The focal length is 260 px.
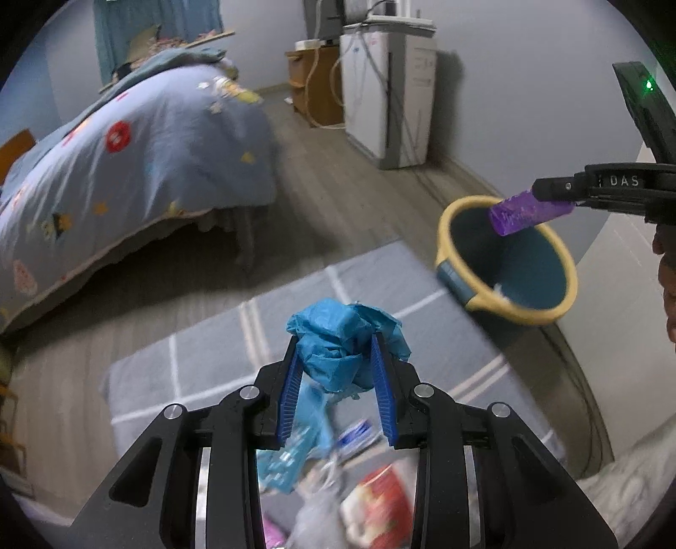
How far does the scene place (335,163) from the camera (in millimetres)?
1028

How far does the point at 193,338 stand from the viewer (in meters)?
0.31

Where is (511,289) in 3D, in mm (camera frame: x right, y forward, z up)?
(382, 481, -23)

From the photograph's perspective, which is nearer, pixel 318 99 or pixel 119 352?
pixel 119 352

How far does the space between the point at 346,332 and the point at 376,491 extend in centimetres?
18.9

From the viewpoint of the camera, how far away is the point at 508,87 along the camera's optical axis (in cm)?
49.4

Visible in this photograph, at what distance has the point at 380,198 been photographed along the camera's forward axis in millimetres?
854

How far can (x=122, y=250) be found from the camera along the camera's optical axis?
543mm

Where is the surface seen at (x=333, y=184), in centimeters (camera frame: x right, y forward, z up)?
(-1.7, 92.3, 35.0)

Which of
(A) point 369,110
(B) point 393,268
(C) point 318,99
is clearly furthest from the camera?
(C) point 318,99

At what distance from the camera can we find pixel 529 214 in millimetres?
174

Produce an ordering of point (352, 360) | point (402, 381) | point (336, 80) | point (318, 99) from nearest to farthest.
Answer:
1. point (402, 381)
2. point (352, 360)
3. point (336, 80)
4. point (318, 99)

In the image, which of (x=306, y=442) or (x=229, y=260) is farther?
(x=229, y=260)

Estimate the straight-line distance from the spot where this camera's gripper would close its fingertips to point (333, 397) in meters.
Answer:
0.16

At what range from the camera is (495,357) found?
10.46 inches

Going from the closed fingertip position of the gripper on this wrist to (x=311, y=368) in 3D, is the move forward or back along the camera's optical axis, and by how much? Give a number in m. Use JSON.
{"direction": "back", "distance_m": 0.023}

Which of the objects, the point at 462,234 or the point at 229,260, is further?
the point at 229,260

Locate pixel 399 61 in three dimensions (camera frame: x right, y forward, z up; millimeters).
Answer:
(205, 629, 731)

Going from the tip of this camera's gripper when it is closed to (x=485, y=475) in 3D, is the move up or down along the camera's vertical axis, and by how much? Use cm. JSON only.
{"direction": "down", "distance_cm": 2.0}

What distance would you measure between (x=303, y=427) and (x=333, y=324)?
16.5 centimetres

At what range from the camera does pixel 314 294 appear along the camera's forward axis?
34.2 centimetres

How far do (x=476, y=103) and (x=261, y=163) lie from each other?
29.53 inches

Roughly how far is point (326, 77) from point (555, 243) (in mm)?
1364

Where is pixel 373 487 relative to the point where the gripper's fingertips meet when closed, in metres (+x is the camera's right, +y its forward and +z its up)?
(0.033, 0.052, -0.160)

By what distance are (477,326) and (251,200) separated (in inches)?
20.68

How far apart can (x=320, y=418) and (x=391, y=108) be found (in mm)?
944

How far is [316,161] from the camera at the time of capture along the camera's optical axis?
1.05 meters
